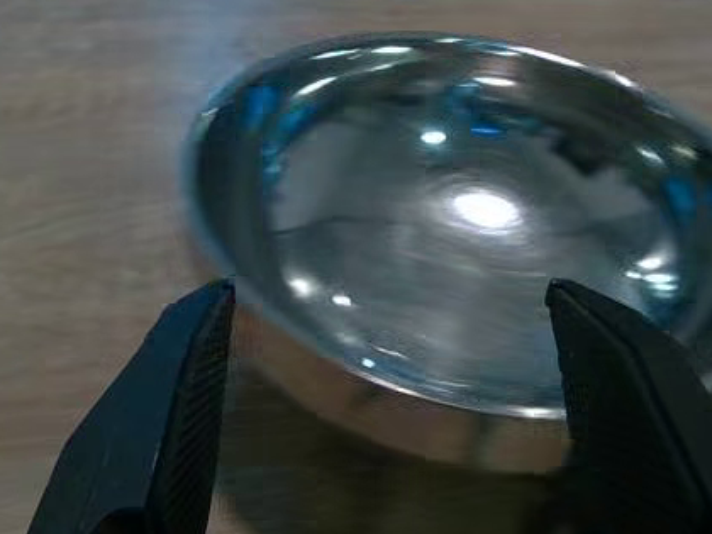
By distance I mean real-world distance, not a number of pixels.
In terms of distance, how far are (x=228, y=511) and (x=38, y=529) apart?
0.427 ft

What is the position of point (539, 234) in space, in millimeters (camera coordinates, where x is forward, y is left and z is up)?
(226, -60, 11)

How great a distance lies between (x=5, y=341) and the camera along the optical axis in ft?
0.68

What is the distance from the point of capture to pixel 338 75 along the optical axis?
224 mm

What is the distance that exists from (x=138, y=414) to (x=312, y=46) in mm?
177

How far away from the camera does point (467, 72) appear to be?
0.23 metres

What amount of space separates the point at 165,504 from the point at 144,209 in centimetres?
19.9

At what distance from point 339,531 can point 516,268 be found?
95 millimetres

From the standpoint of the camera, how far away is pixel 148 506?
0.06 metres

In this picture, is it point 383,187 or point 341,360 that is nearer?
point 341,360

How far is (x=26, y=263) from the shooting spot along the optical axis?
0.748 ft

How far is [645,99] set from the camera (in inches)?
8.87

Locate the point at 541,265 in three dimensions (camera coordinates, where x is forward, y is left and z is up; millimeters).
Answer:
(219, -58, 1)

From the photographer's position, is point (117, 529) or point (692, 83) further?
point (692, 83)

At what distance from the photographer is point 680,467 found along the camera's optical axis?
73 millimetres

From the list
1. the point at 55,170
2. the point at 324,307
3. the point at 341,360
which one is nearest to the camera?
the point at 341,360

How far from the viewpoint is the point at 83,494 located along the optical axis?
2.51 inches
